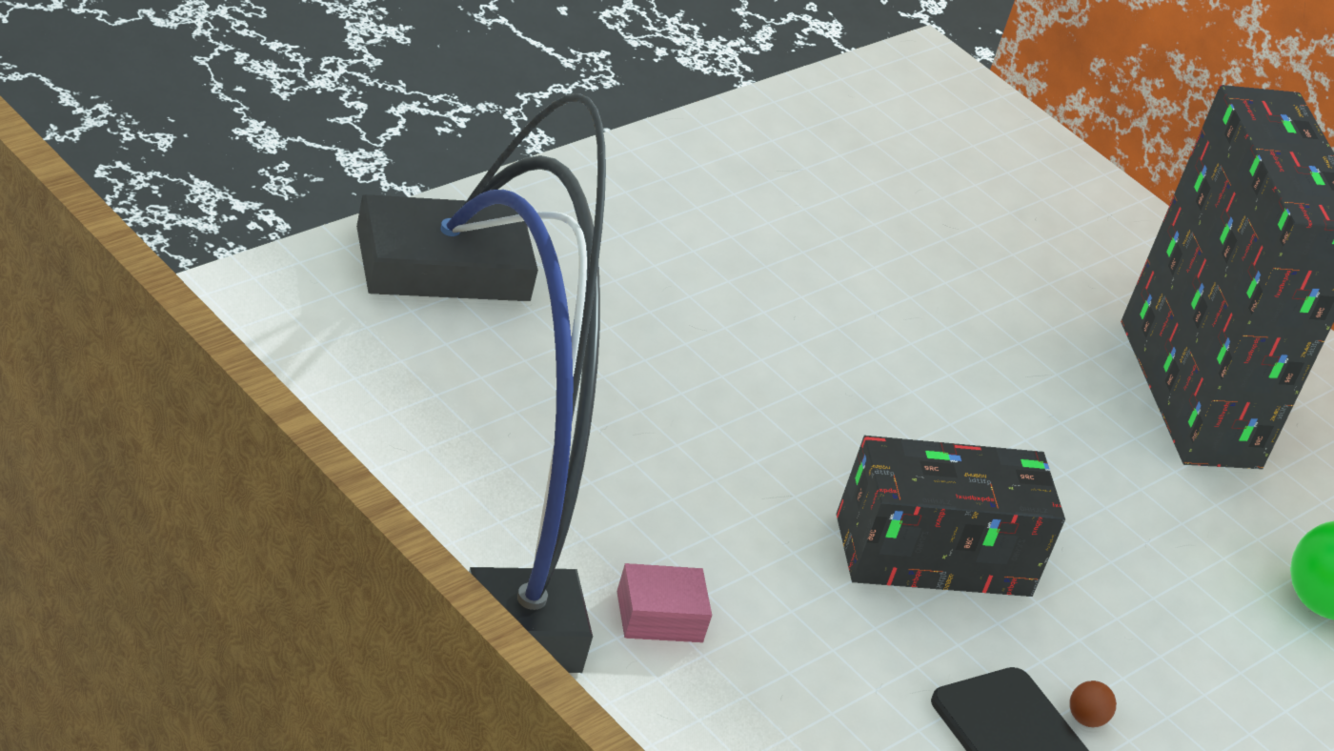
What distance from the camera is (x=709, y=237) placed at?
6.623 feet

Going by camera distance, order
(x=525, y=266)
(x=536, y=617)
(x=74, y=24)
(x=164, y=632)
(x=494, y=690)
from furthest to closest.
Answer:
(x=74, y=24) > (x=525, y=266) > (x=536, y=617) > (x=164, y=632) > (x=494, y=690)

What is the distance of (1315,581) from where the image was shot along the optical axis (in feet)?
5.94

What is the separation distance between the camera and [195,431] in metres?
1.36

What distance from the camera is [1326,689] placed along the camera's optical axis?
5.873ft

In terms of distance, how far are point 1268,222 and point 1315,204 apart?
0.03 m

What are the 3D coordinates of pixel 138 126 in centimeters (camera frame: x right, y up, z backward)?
(-58.1, 27.4, -302.0)

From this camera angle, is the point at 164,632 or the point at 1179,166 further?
the point at 1179,166

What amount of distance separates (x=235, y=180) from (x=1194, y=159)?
1337 millimetres

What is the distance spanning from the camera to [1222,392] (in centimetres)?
189.4

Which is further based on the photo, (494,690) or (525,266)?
(525,266)

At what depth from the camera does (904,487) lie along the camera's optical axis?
1738mm

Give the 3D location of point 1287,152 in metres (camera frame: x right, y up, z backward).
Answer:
(0.421, 0.151, -1.865)

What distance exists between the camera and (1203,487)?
1.92 metres

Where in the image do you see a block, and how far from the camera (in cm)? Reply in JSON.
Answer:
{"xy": [663, 602], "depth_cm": 167.9}

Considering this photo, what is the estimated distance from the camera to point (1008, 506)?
1746 mm

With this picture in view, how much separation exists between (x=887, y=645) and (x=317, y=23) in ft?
5.64

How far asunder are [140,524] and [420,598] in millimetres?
244
